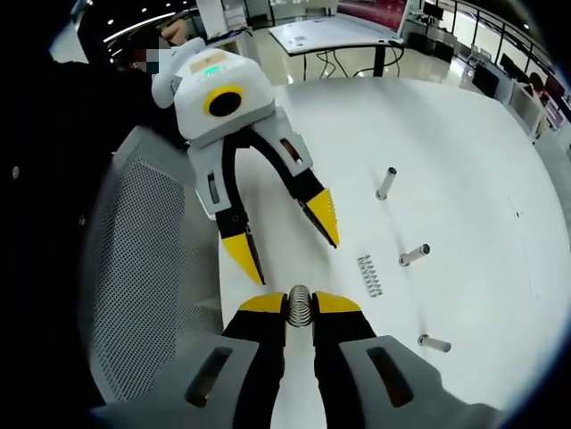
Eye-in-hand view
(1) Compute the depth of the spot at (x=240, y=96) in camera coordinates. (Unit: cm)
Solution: 10.0
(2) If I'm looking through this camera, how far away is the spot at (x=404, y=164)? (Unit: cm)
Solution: 26.6
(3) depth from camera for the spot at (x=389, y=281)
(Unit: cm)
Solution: 19.6
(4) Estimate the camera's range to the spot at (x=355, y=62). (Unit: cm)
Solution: 188.8
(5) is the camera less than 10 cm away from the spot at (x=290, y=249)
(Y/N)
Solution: N
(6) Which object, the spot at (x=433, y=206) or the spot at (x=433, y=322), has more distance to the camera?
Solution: spot at (x=433, y=206)
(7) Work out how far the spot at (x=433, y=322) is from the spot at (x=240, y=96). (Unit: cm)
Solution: 30.5
